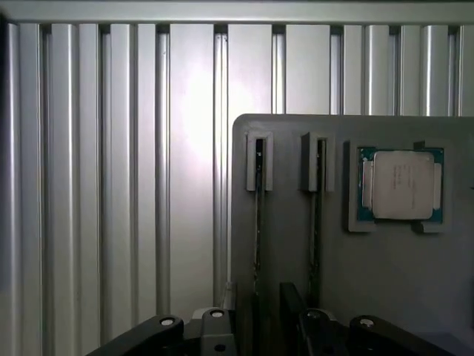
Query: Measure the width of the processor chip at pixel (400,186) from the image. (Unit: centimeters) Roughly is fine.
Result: 4cm
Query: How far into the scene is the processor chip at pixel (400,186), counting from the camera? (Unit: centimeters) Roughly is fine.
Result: I'd say 18cm.
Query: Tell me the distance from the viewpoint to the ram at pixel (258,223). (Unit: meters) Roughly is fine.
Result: The camera is 0.19m from the ram at pixel (258,223).
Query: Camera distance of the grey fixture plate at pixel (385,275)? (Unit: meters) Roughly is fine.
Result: That's 0.19m.
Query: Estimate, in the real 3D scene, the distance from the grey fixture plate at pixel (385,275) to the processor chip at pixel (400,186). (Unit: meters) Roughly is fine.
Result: It's about 0.06m.
